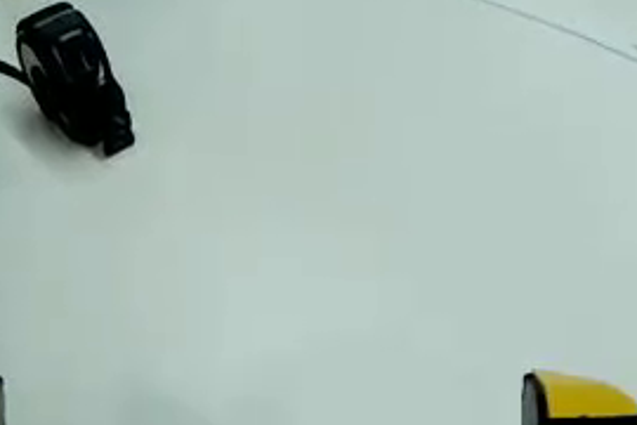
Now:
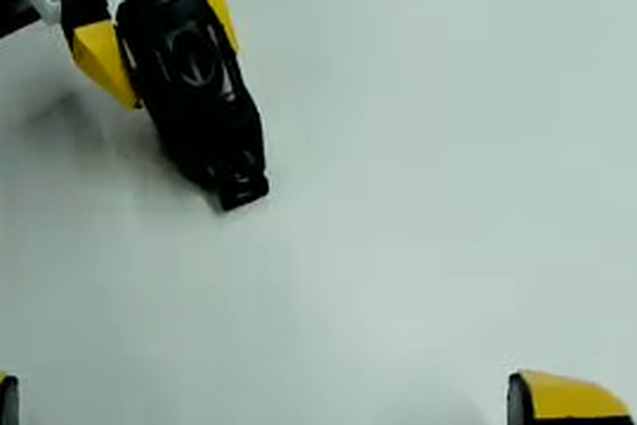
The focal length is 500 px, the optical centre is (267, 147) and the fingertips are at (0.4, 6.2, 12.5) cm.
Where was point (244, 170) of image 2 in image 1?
[117, 129]
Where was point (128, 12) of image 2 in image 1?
[27, 24]
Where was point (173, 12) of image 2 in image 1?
[61, 24]
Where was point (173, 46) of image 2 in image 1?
[67, 53]
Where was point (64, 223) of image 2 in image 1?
out of view
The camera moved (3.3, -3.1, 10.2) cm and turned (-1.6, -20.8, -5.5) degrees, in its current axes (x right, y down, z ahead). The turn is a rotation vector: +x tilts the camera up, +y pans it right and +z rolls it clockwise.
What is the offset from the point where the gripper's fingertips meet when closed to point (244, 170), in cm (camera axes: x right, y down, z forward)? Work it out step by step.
Same point in image 1: (117, 129)
Lens distortion: too large to triangulate
Estimated depth ~ 22.7 cm
Right of the camera = (x - centre x) * depth / focal length = (244 - 267) * 22.7 / 500 = -1.0 cm
Down from the camera = (y - centre y) * depth / focal length = (170 - 147) * 22.7 / 500 = 1.0 cm
From the fingertips = (right, down, depth) - fingertips = (-1.0, 1.0, 22.7) - (0.4, 6.2, 12.5) = (-1.4, -5.2, 10.2) cm
Between the fingers? no
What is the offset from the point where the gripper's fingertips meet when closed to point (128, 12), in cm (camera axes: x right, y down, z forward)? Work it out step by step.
Same point in image 1: (27, 24)
Lens distortion: too large to triangulate
Estimated depth ~ 22.7 cm
Right of the camera ~ -6.6 cm
Down from the camera ~ -6.4 cm
From the fingertips = (right, down, depth) - fingertips = (-6.6, -6.4, 22.7) - (0.4, 6.2, 12.5) = (-7.0, -12.6, 10.2) cm
Between the fingers? no
